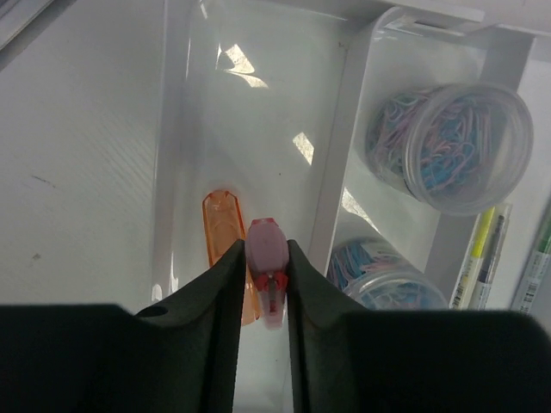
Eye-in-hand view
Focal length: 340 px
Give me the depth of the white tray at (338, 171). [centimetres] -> 17.8 cm
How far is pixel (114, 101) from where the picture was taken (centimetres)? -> 18.1 cm
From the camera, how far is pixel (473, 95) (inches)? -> 5.9 in
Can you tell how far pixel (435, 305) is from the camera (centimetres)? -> 17.1 cm
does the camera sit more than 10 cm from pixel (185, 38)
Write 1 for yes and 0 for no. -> 1
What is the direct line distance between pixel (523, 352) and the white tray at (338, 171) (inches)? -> 5.9 in
